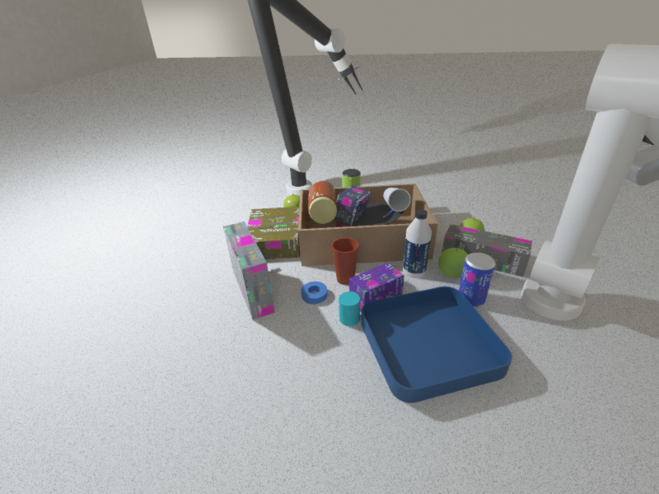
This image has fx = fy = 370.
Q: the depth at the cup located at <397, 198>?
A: About 117.9 cm
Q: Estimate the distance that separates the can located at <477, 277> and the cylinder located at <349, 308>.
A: About 30.2 cm
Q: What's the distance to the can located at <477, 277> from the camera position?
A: About 84.9 cm
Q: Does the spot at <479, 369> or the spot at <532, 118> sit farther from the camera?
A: The spot at <532, 118>
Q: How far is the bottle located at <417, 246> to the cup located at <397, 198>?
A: About 28.0 cm
